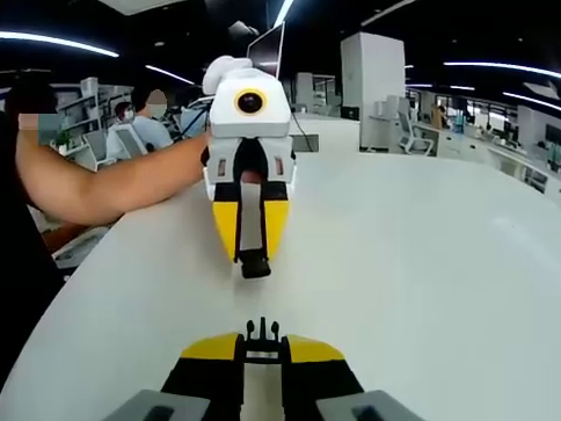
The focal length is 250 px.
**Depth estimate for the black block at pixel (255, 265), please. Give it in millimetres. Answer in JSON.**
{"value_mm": 177}

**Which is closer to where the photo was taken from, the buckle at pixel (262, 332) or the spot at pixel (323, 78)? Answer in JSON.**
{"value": "buckle at pixel (262, 332)"}

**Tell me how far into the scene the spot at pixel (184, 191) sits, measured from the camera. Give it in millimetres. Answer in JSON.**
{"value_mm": 407}

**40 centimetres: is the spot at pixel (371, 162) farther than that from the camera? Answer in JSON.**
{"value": true}

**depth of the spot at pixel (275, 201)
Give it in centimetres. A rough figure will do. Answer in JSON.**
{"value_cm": 20}

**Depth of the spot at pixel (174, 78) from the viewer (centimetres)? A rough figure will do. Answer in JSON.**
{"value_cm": 502}

